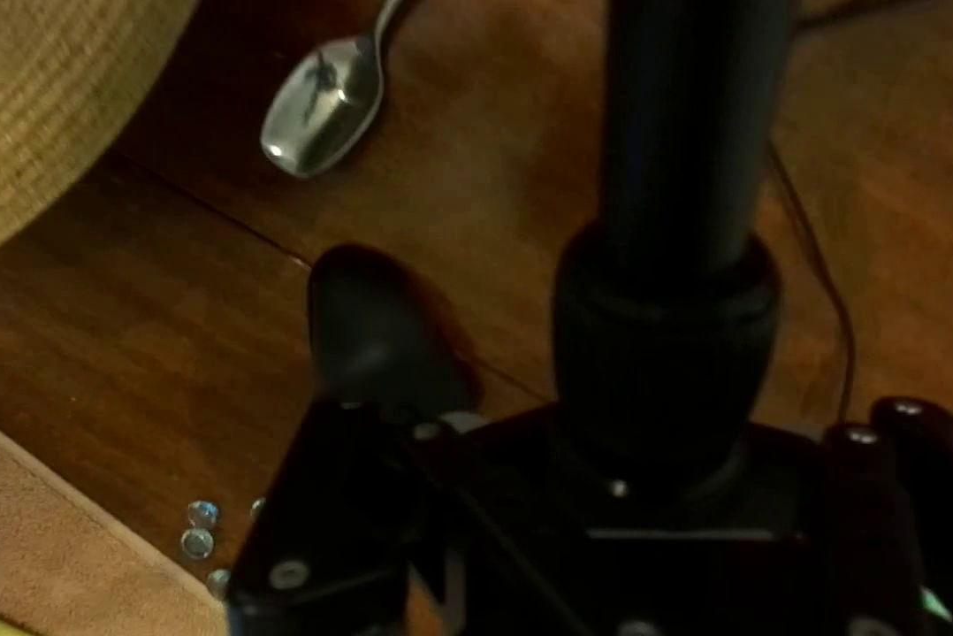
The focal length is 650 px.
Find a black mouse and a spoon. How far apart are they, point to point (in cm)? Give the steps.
Black mouse: at (378, 327), depth ≈ 28.1 cm
Spoon: at (322, 104), depth ≈ 27.1 cm
Offset across the image ≈ 9.6 cm
Depth offset = 28.1 − 27.1 = 1.0 cm
Distance = √(offset across the image² + depth offset²) = √(9.6² + 1.0²) = 9.7 cm
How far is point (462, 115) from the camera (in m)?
0.28
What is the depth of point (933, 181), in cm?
25.5
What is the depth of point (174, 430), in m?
0.35
